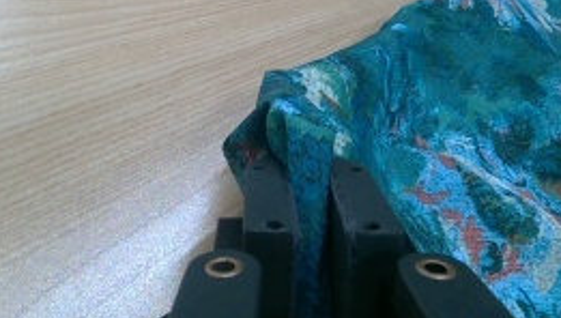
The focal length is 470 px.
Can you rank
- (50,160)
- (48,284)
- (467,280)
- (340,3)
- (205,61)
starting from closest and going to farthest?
(467,280) → (48,284) → (50,160) → (205,61) → (340,3)

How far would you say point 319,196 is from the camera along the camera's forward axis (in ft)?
0.323

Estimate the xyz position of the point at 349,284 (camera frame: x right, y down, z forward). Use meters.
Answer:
(0.012, 0.021, 0.079)

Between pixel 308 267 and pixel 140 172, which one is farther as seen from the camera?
pixel 140 172

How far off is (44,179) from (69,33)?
6.4cm

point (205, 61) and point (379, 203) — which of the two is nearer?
point (379, 203)

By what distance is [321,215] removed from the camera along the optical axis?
97 millimetres

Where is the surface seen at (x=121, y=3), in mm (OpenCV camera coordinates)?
(-64, -63, 186)

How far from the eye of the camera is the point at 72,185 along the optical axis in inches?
5.26

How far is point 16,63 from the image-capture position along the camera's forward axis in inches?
6.02

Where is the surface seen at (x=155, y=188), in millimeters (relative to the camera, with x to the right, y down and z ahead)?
(-38, 9, 142)

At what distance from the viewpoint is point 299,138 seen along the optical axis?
102 millimetres

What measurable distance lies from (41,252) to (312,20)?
0.156m

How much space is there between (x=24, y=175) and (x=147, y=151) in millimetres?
36

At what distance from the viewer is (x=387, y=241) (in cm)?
7.7

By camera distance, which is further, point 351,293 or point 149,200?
point 149,200

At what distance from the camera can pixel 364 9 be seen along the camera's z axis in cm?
24.0

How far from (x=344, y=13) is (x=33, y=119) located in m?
0.153

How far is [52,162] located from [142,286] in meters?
0.047

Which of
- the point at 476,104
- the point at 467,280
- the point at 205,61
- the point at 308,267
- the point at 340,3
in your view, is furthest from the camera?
the point at 340,3

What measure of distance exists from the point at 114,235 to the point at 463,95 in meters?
0.154

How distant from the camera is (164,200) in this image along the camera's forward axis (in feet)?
0.461

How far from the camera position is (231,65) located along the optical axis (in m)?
0.185
